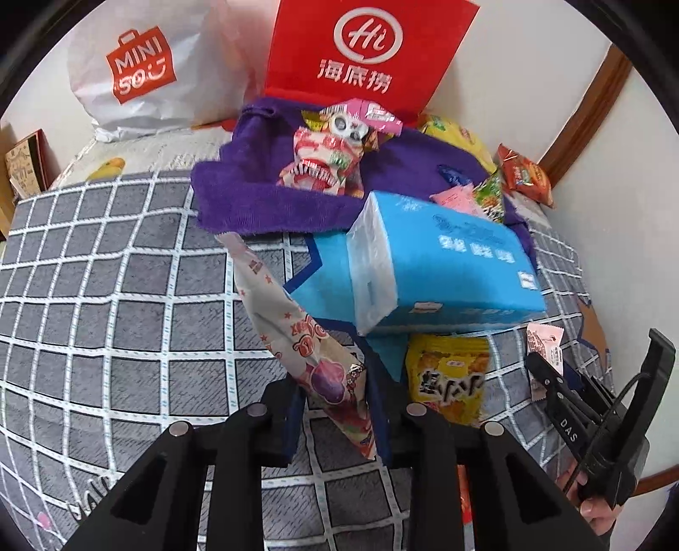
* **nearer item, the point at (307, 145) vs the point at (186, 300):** the point at (186, 300)
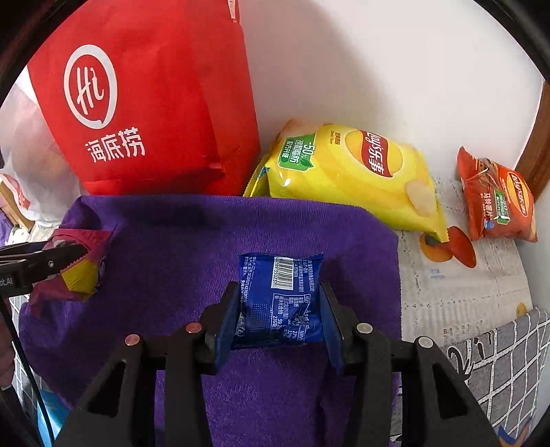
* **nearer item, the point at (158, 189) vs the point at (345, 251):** the point at (345, 251)
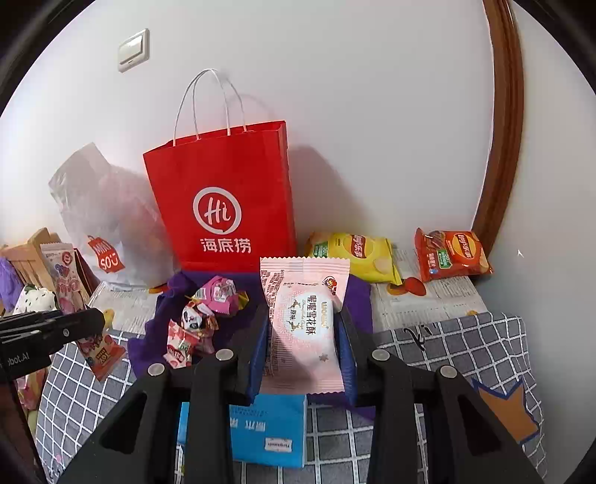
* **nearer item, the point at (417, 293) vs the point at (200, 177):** the point at (200, 177)
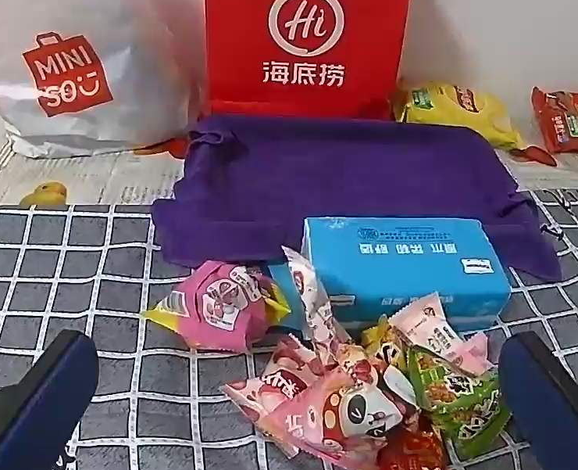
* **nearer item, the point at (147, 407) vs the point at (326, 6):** the point at (147, 407)
